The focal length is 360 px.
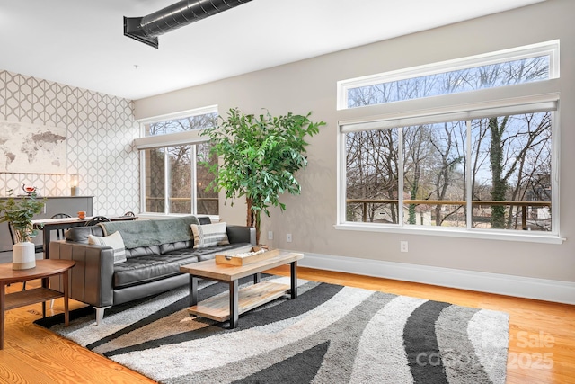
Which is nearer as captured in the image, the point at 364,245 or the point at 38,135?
the point at 364,245

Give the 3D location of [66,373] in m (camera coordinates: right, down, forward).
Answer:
(-1.35, 1.11, 2.17)

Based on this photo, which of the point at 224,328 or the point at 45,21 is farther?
the point at 45,21

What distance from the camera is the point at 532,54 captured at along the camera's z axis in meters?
3.74

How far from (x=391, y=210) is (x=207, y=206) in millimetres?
3323

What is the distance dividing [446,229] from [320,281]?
1.61 m

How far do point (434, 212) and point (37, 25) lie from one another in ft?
16.7

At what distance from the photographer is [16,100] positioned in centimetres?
566

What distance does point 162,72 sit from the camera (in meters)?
5.68

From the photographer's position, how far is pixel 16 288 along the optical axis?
13.3ft

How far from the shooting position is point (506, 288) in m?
3.75

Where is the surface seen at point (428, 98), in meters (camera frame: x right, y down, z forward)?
(1.66, -1.10, 4.21)

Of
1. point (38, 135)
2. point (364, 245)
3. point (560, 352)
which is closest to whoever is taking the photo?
point (560, 352)

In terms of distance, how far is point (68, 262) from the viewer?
3.03 meters

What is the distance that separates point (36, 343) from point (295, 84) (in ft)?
14.0

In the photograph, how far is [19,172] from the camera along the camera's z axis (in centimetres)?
565

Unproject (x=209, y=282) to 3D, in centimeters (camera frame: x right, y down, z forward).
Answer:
(-92, 107, 420)

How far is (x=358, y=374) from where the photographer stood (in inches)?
83.4

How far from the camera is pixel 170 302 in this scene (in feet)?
11.4

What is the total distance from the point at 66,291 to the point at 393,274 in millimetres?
3490

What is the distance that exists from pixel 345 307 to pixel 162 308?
171 centimetres

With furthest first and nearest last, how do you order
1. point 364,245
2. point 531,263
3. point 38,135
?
point 38,135 > point 364,245 > point 531,263
